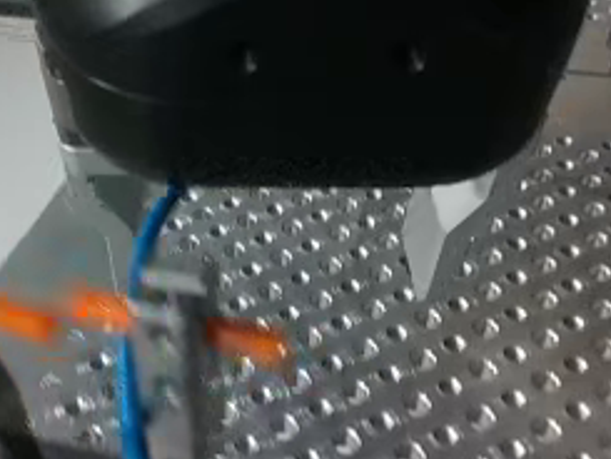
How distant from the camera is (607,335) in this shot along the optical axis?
0.945ft

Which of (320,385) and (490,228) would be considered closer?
(320,385)

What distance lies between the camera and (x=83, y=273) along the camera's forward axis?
0.984ft

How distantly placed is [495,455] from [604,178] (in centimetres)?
15.9

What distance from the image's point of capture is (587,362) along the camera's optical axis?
0.914ft

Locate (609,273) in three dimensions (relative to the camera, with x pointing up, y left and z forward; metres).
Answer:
(-0.017, -0.118, 0.312)

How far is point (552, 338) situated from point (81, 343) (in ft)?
0.57

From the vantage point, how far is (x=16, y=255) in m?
0.31

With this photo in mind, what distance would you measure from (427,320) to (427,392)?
3.7 centimetres

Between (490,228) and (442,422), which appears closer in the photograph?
(442,422)

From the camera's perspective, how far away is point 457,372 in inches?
10.80

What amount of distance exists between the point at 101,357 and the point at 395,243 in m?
0.13

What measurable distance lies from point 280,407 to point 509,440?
75 mm

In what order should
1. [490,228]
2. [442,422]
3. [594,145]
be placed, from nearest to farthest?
1. [442,422]
2. [490,228]
3. [594,145]

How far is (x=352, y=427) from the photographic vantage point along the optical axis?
0.840ft

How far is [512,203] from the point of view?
0.34 meters

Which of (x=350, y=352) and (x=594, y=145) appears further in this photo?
(x=594, y=145)

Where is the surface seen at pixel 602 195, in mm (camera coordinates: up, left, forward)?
(14, -128, 345)

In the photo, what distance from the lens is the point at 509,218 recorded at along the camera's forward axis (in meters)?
0.34

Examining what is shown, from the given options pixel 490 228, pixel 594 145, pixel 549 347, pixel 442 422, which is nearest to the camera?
pixel 442 422

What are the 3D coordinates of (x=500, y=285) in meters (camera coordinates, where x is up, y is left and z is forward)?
(-0.022, -0.076, 0.308)

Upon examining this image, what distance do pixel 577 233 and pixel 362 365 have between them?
115mm

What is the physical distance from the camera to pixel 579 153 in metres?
0.37
